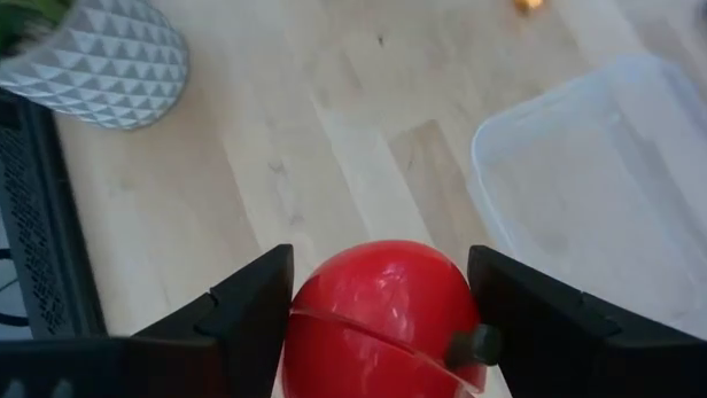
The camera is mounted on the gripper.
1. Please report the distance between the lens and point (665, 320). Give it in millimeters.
272 mm.
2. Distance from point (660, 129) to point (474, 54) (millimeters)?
159 mm.
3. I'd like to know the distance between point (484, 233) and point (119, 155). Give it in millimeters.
340 mm.
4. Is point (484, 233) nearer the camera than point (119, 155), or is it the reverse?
Point (484, 233).
